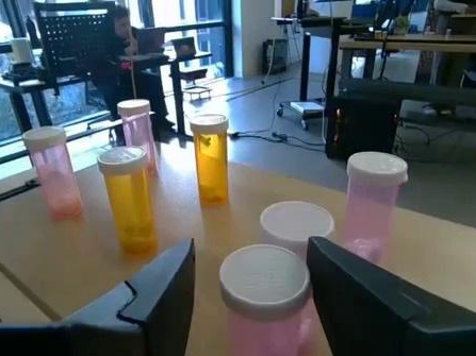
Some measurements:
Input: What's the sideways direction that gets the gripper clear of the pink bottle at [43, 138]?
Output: Right.
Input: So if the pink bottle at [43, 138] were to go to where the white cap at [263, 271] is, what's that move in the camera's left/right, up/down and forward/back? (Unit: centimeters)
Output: Right by 12.7 cm, down by 5.7 cm and back by 11.9 cm.
